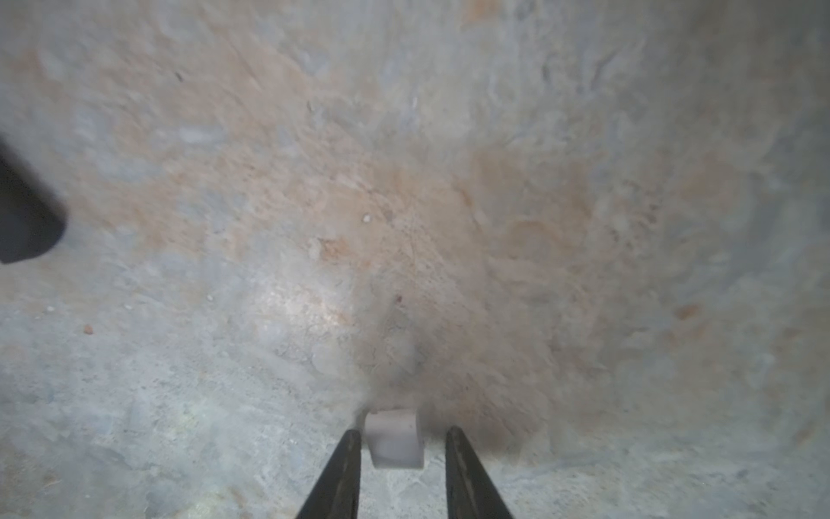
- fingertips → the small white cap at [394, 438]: 0.2 inches
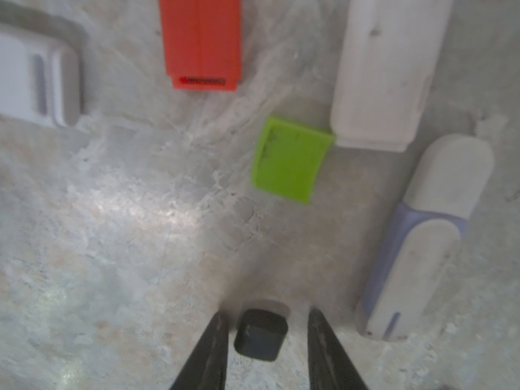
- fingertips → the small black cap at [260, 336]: 0.2 inches
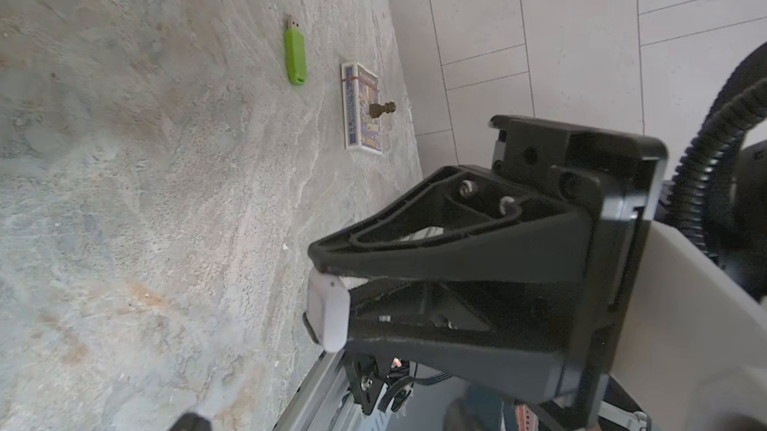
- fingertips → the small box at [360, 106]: 14.6 inches
